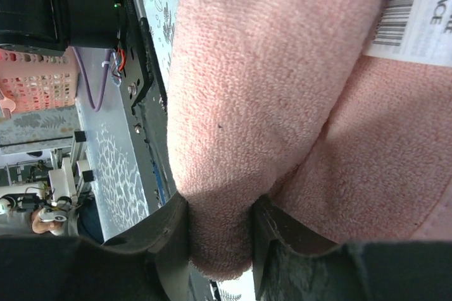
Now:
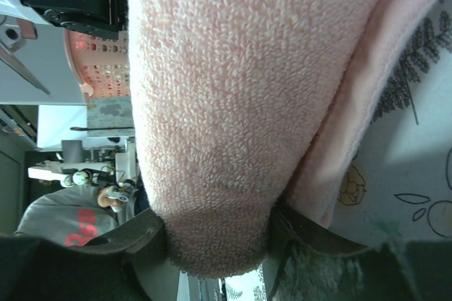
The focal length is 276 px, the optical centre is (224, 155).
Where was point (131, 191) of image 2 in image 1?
[69, 209]
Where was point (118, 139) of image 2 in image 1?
[40, 153]
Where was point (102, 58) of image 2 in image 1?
[26, 69]
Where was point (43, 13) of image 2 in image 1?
out of view
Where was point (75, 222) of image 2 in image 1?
hidden
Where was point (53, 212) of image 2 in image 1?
out of view
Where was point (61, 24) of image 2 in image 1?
out of view
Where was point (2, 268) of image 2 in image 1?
on the gripper
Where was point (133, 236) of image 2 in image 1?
on the gripper
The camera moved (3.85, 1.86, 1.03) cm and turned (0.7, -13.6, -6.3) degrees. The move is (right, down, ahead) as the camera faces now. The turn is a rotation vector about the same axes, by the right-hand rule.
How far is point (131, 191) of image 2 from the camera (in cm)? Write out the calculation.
Match in image 1: (69, 209)
Lens distortion: small
Corrected for the turn = (69, 209) rotated by (-0.7, 13.6, 6.3) degrees = (142, 195)
Shift in x = 142 - 131 = 11 px
Pixels from centre = 142 - 224 = -82 px
Depth = (focal length * move right - pixels from centre * move ahead) / shift = (276 * 3.85 - (-82) * 1.03) / 11 = (1062.6 - (-84.46)) / 11 = 1147.06 / 11 = 104.3 cm
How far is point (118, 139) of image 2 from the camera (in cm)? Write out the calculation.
Match in image 1: (40, 153)
Lens distortion: small
Corrected for the turn = (40, 153) rotated by (-0.7, 13.6, 6.3) degrees = (124, 142)
Shift in x = 124 - 118 = 6 px, too small to triangulate
Depth by eye ≈ 246.4 cm
